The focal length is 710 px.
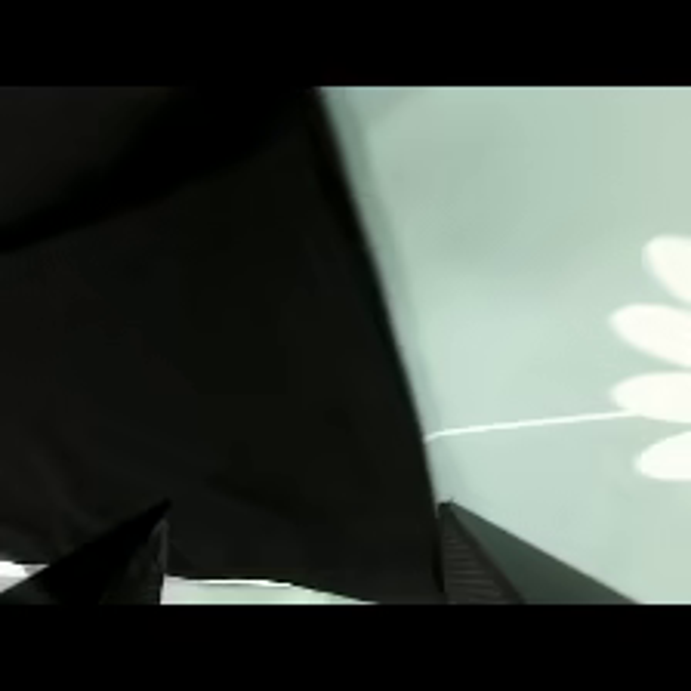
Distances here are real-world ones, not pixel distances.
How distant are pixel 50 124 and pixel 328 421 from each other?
0.524ft

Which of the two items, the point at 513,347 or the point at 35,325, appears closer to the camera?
the point at 513,347

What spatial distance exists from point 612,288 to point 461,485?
0.092 metres

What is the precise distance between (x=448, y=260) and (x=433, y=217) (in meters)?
0.015

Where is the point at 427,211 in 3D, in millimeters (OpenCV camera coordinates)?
(40, -55, 224)

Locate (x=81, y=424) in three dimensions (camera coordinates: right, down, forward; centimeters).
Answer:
(-11.0, 2.0, 35.8)

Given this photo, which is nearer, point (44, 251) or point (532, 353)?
point (532, 353)

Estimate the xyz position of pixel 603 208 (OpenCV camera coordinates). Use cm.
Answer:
(8.5, -4.9, 19.9)

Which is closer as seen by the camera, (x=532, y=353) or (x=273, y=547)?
(x=532, y=353)

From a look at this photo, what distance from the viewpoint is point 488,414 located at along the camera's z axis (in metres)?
0.244

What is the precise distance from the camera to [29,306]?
335 millimetres

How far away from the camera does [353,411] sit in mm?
272

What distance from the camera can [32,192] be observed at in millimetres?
303

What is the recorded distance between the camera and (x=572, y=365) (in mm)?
222

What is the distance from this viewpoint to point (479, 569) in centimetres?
16.4

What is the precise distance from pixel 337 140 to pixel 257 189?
0.036 meters

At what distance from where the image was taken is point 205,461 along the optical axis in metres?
0.325

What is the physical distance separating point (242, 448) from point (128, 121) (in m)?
0.140

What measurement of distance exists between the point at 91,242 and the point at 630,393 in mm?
216

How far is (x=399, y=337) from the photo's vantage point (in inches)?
9.78

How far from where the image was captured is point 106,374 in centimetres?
33.2
